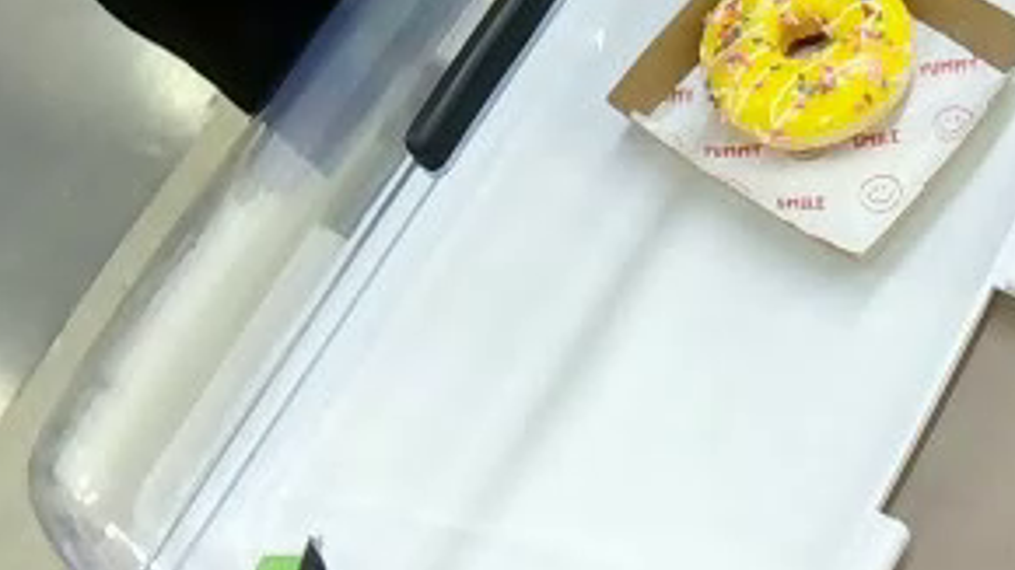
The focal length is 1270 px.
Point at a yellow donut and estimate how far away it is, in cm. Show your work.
Pixel: (803, 47)
Endpoints: (701, 52), (908, 52)
Size in the image = 908 - 701 = 207 px
Physical size ≈ 9.0 cm
Distance = focal length × physical size / size in the image = 1270 × 9.0 / 207 = 55.2 cm
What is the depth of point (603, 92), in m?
0.59
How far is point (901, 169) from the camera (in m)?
0.52
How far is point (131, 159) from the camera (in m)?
1.99
